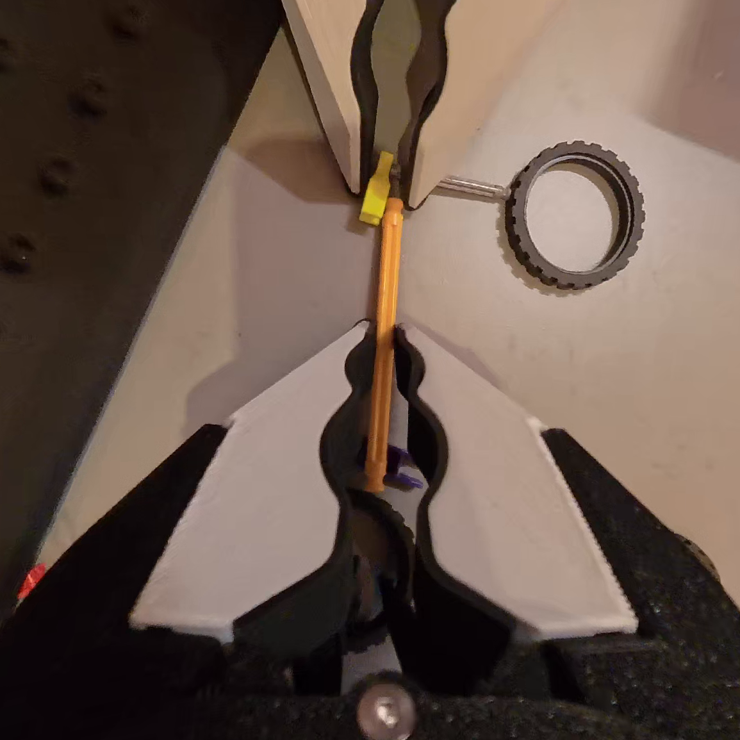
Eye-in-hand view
Input: For this image, determine the depth of the point at <314, 587>.
1) 6.8 centimetres 2) 3.6 centimetres
Output: 1
Input: How far does the camera sit from the point at <73, 145>?
1) 13.5 centimetres 2) 6.5 centimetres 3) 3.1 centimetres 4) 1.5 centimetres
Output: 1
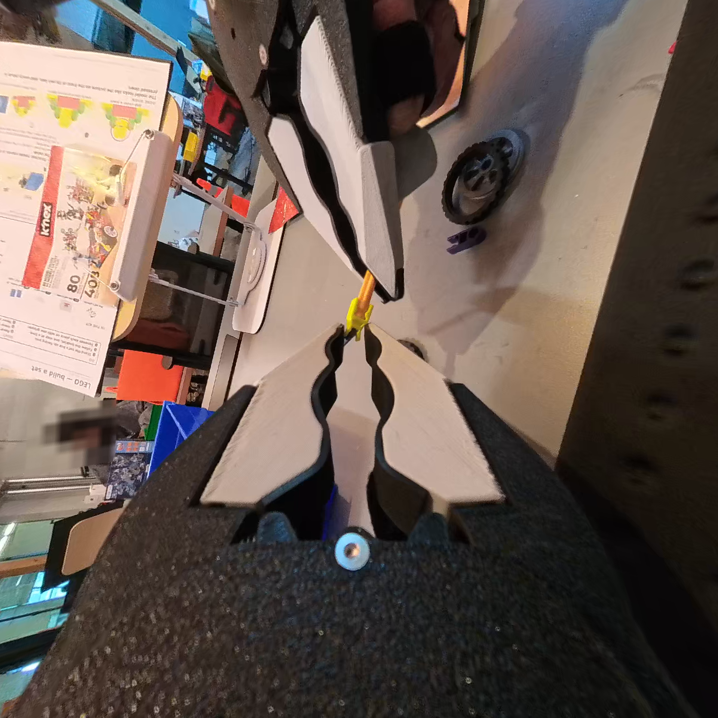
Input: For this image, determine the depth of the point at <96, 199>.
1) 39.8 centimetres 2) 19.1 centimetres 3) 83.0 centimetres 4) 9.2 centimetres
Output: 1
Input: How far does the camera sit from the point at <521, 121>?
1) 59.3 centimetres 2) 39.6 centimetres 3) 17.6 centimetres 4) 26.4 centimetres
Output: 3
